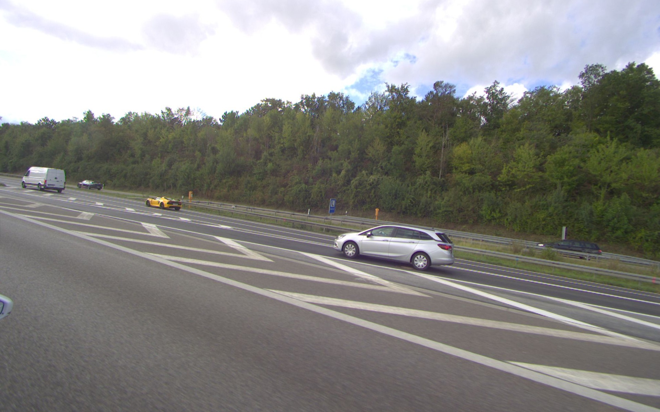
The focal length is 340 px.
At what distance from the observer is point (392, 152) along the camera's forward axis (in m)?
47.5

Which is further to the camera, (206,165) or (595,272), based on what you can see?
(206,165)

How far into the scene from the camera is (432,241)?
1195 cm

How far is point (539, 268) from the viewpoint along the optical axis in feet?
68.3

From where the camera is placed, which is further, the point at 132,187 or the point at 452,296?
the point at 132,187

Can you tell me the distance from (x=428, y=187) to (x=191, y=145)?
166 ft

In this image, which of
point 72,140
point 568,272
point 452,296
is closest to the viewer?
point 452,296

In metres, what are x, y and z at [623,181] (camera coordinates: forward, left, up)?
(36.38, -31.28, 3.52)

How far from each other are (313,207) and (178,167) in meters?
30.5

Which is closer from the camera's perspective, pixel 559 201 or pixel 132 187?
pixel 559 201

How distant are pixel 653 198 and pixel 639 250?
7289 mm

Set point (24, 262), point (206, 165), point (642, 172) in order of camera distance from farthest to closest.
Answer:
point (206, 165)
point (642, 172)
point (24, 262)

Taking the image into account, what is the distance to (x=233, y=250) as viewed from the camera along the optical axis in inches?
438

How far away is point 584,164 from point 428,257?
41.5 m

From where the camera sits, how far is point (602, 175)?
40336mm

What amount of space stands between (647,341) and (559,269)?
18432mm

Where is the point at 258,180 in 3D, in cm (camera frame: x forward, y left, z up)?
(5532, 1190, 542)

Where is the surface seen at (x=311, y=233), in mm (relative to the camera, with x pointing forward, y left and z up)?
(25138, 1459, -1339)

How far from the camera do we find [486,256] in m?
24.7

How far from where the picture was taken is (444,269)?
11.6m

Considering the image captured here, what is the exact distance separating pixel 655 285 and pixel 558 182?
20.5 metres

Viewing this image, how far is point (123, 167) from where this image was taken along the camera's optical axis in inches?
2757

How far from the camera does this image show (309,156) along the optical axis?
2202 inches
